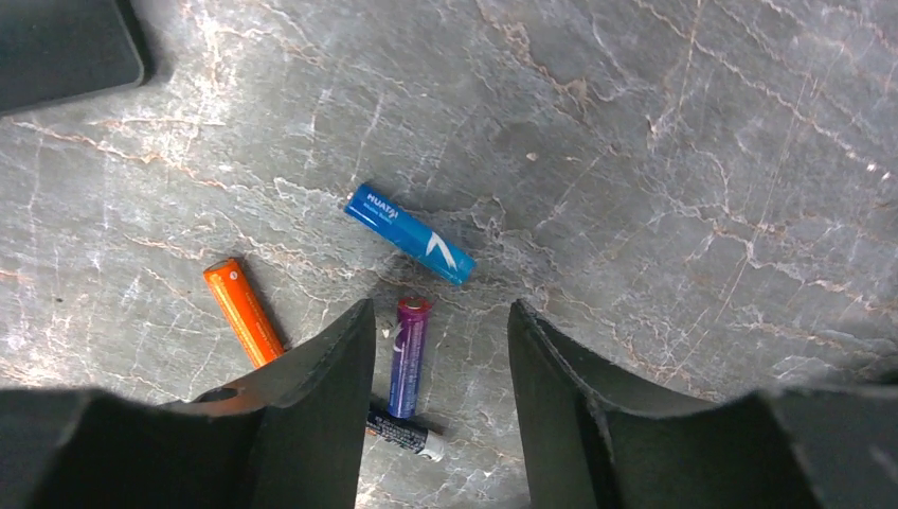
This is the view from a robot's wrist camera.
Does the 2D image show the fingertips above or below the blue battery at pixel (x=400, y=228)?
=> below
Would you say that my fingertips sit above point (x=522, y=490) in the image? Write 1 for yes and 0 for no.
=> 1
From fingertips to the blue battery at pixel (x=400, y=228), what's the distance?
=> 3.1 centimetres
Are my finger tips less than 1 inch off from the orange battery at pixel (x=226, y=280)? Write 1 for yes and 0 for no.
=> 0
